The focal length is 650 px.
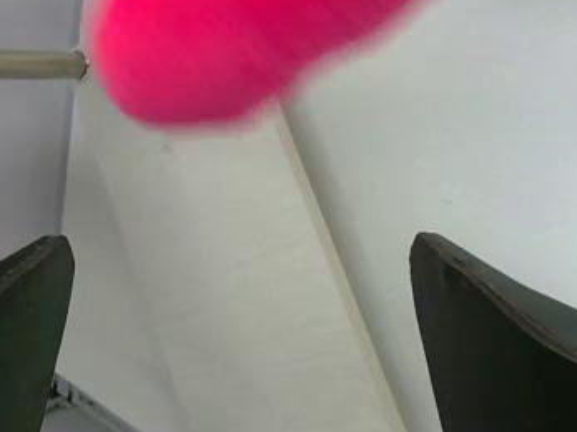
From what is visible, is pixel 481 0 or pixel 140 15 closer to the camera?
pixel 140 15

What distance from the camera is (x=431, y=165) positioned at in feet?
1.609

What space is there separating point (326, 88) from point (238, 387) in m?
0.255

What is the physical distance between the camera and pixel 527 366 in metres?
0.092

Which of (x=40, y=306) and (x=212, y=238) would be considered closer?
(x=40, y=306)

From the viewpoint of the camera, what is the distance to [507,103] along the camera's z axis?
453mm

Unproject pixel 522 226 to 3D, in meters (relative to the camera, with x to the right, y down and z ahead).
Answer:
(0.160, 0.007, 0.462)

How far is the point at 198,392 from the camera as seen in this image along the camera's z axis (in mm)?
571

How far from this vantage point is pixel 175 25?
0.108 metres

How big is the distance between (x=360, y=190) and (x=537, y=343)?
17.29 inches

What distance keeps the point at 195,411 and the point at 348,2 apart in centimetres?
52.4

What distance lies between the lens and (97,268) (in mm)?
719

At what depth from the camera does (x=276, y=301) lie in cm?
50.8

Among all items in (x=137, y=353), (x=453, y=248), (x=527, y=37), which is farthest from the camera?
(x=137, y=353)

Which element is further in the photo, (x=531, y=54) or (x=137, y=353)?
(x=137, y=353)

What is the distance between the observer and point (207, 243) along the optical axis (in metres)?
0.538

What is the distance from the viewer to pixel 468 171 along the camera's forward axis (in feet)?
1.563

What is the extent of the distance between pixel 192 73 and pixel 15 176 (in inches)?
25.73

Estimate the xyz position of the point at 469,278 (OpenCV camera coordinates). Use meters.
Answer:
(0.031, 0.010, 0.115)

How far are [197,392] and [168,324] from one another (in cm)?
6.3

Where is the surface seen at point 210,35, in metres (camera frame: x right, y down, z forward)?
(-0.013, -0.031, 0.108)

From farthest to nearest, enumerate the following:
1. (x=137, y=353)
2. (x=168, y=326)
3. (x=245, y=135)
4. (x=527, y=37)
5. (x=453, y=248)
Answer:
(x=137, y=353) > (x=168, y=326) > (x=245, y=135) > (x=527, y=37) > (x=453, y=248)

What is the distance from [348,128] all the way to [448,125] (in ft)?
0.265
